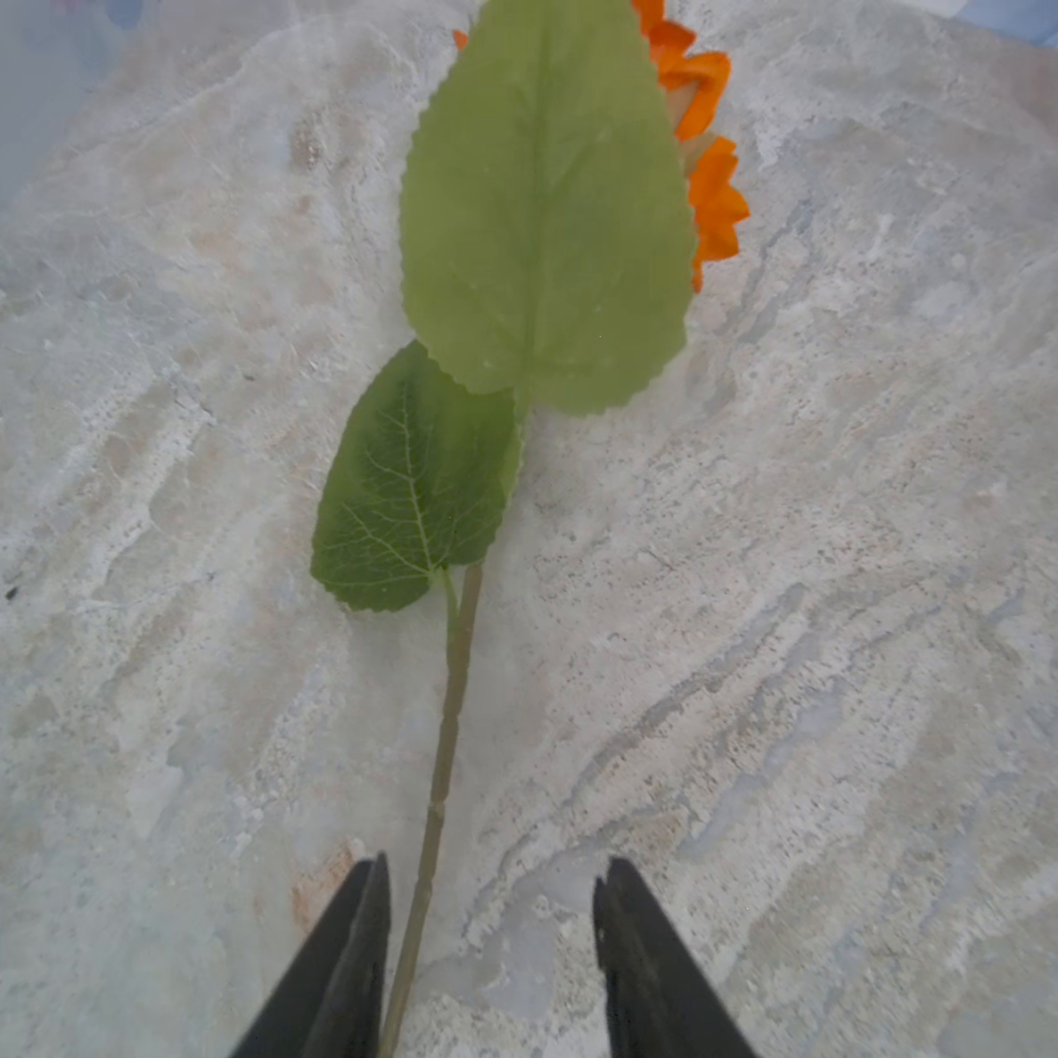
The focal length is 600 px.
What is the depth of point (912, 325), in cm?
21.2
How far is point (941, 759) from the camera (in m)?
0.167
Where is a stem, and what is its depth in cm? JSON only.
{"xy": [455, 655], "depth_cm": 17.1}
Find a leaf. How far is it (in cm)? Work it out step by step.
Location: (545, 202)
Opposite edges: (400, 206), (689, 206)
Size in the image = 689 − 400 = 289 px
True size ≈ 6.6 cm
Depth = focal length × true size ÷ size in the image = 600 × 6.6 ÷ 289 = 13.7 cm
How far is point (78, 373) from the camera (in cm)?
19.4
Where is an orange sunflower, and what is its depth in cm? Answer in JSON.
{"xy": [693, 76], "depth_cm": 14.4}
